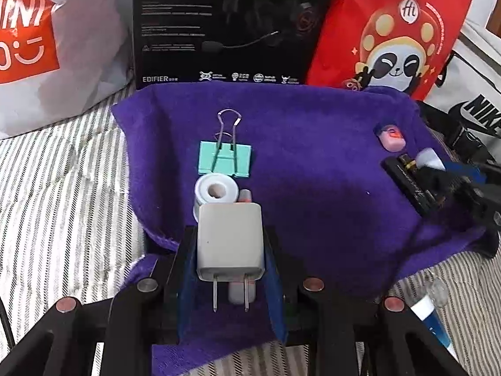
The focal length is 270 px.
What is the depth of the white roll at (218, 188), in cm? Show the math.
Physical span ≈ 3.0 cm
Endpoints: (194, 201), (234, 180)
Apparent span = √((234 − 194)² + (201 − 180)²) = 45 px
Distance from the camera = focal length × physical span / apparent span = 270 × 3.0 / 45 = 18.0 cm
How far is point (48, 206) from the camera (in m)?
0.184
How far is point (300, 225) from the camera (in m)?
0.202
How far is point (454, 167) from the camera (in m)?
0.178
